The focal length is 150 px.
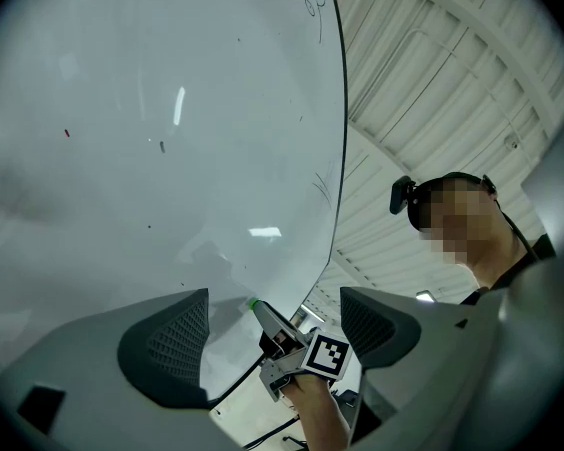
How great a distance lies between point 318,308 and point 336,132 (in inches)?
216.63

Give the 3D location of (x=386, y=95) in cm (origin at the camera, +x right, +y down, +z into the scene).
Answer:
(96.1, -116.3, 92.6)

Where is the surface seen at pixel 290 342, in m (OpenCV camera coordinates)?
(0.014, 0.192, 0.214)

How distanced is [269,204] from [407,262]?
2547mm

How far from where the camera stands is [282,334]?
226mm

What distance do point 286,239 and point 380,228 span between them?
6.608ft

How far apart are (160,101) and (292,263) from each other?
1.316 feet

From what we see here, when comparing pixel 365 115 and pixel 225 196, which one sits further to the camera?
pixel 365 115

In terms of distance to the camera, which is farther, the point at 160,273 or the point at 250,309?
the point at 250,309

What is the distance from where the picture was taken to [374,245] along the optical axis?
2.072 m

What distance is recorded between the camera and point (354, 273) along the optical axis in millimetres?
2604

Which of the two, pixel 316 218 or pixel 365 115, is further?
pixel 365 115

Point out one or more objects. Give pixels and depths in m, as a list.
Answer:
- magnet (253, 302): 0.306 m

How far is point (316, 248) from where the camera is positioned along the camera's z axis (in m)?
0.548

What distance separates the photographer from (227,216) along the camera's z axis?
17.4 cm

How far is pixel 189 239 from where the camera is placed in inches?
5.62

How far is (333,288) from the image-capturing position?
3.503 meters

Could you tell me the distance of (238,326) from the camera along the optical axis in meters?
0.293
